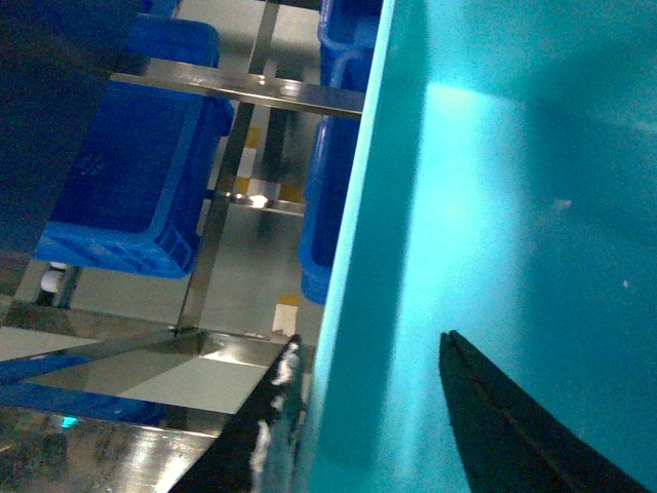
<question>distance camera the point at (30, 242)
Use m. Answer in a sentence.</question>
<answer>It's 0.244 meters away.</answer>
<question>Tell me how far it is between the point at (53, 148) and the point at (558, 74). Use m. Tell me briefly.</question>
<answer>Just about 0.293 meters.</answer>
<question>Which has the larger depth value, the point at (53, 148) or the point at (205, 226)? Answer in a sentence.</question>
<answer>The point at (205, 226) is more distant.</answer>
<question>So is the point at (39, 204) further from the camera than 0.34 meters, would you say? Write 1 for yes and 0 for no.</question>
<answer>0</answer>
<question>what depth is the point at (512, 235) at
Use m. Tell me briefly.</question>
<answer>Estimated at 0.215 meters.</answer>
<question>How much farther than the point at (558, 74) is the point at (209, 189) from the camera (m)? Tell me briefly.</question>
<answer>Something like 0.458 meters.</answer>
